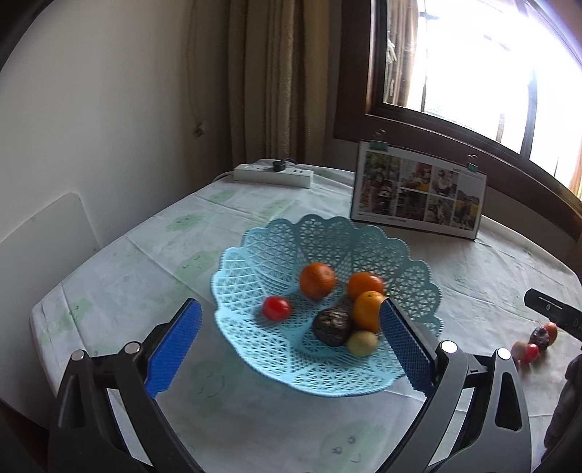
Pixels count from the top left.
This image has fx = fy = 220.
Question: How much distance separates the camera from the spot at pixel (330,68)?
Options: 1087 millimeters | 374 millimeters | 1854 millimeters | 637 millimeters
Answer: 637 millimeters

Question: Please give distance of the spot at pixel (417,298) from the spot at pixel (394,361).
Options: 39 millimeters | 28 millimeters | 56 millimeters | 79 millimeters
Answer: 79 millimeters

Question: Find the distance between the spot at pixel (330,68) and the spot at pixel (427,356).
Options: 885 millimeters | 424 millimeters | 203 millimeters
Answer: 885 millimeters

